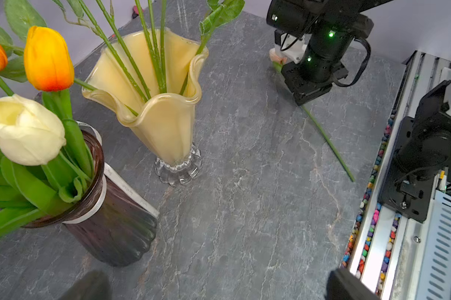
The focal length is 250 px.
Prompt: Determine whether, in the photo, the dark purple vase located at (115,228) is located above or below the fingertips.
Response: The dark purple vase located at (115,228) appears above the fingertips in the photo.

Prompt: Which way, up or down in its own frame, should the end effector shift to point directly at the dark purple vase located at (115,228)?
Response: In the tool frame, the vertical direction toward the dark purple vase located at (115,228) is down.

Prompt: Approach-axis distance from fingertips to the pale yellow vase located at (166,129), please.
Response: The gripper's remaining advance to be level with the pale yellow vase located at (166,129) is 222 mm.

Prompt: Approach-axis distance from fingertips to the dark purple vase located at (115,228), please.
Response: The gripper's remaining advance to be level with the dark purple vase located at (115,228) is 168 mm.

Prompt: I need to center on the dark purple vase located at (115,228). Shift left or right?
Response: In the photo, the dark purple vase located at (115,228) is found to the left of the gripper.

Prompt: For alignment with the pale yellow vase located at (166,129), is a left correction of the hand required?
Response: Yes.

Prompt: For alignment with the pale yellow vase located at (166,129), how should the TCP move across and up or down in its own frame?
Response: The in-plane displacement from the gripper axis to the pale yellow vase located at (166,129) amounts to 58 mm to the left and 42 mm down.

